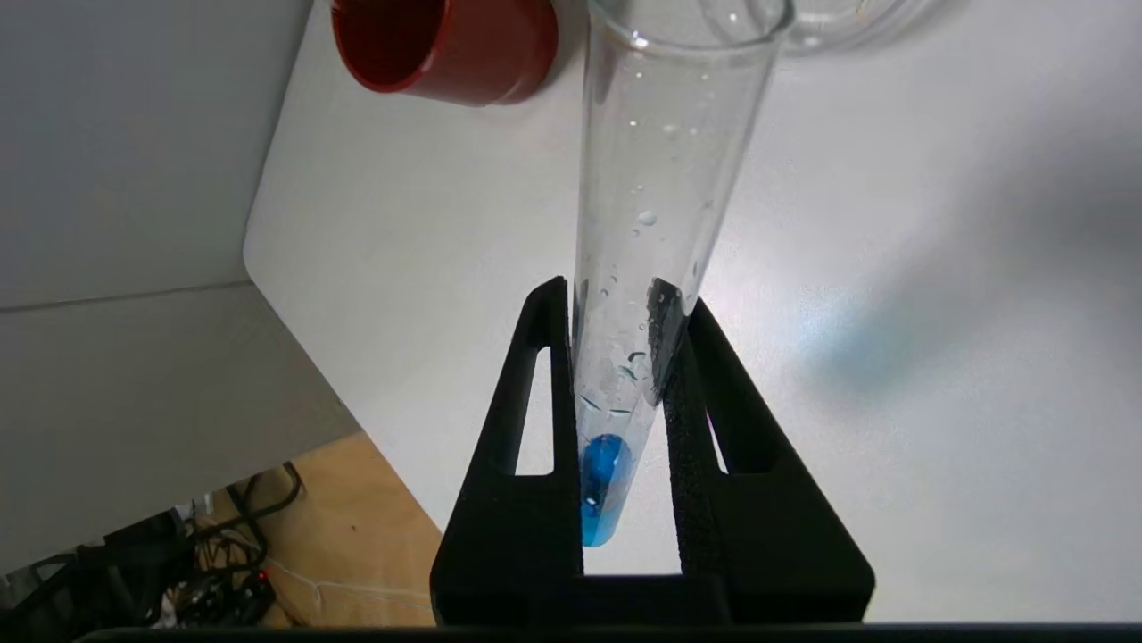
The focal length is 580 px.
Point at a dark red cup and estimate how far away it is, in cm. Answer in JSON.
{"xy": [461, 52], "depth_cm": 26.0}
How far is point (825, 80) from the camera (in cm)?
24.7
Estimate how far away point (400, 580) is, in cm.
192.6
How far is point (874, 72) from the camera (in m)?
0.236
